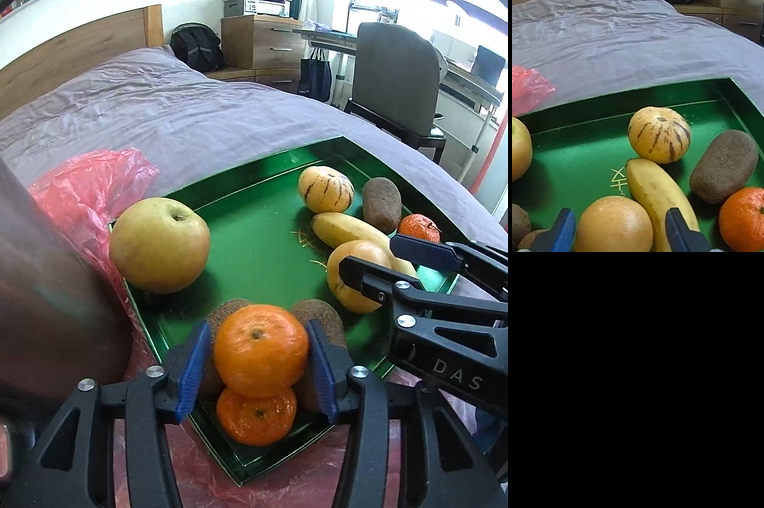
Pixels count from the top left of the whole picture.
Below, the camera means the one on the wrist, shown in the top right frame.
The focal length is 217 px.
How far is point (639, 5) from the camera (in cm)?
81.4
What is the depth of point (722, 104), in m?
0.22
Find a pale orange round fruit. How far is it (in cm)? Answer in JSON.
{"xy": [614, 235], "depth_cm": 11.0}
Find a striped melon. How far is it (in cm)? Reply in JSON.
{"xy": [660, 135], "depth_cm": 16.2}
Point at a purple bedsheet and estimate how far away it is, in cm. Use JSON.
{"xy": [609, 26], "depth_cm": 51.4}
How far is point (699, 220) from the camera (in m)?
0.15
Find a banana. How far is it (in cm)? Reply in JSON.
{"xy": [661, 202], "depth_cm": 13.3}
